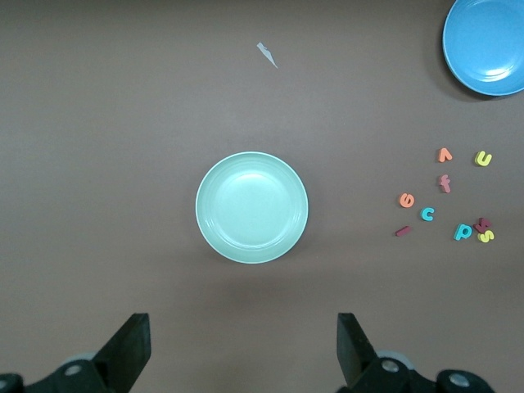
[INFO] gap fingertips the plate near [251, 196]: 41.3 centimeters
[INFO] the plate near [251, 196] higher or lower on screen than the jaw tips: higher
